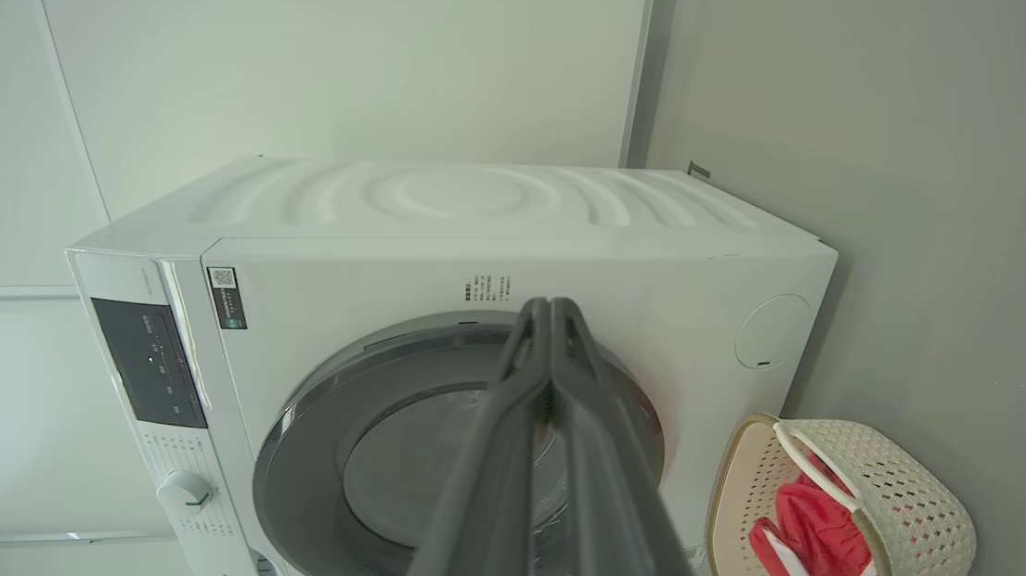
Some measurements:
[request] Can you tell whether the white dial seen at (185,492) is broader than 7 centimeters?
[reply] no
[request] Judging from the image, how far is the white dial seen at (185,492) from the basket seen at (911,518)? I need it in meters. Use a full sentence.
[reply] In the real scene, the white dial seen at (185,492) and the basket seen at (911,518) are separated by 0.635 meters, point to point.
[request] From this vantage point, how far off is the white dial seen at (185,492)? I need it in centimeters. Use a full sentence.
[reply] The camera is separated from the white dial seen at (185,492) by 42.7 centimeters.
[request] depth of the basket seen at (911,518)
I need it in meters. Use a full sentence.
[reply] Seen from the camera, the basket seen at (911,518) lies at a depth of 0.340 meters.
